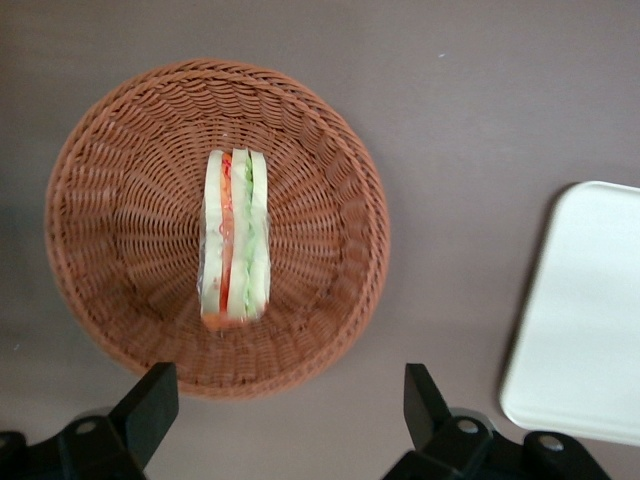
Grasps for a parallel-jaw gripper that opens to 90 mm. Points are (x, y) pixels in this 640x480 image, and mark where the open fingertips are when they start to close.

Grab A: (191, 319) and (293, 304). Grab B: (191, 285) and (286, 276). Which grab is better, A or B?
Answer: B

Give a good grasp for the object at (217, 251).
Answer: [[191, 239], [284, 282]]

